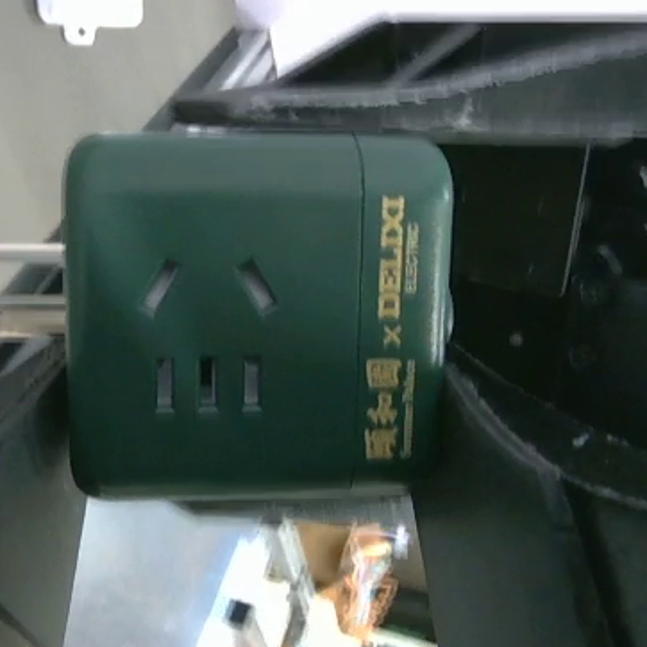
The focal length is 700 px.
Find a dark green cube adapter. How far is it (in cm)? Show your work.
Position in the image: (258, 294)
Opposite edges: (68, 315), (447, 315)
Size in pixels = 447 - 68 = 379 px
Actual size: about 5.5 cm
Depth = focal length * actual size / size in pixels = 700 * 5.5 / 379 = 10.2 cm
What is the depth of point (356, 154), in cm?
10.2
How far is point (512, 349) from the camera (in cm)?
16.2
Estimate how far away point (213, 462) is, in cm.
10.2
